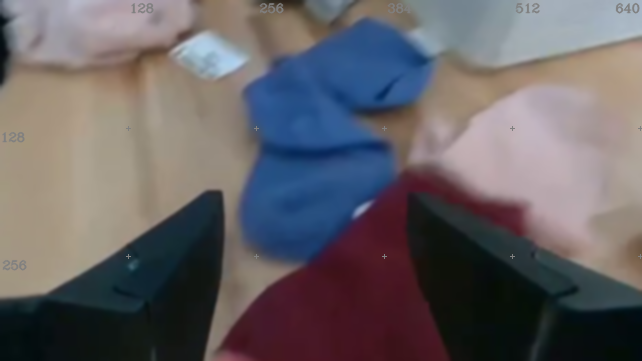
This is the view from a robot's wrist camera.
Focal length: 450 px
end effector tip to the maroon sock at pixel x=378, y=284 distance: 10.6 cm
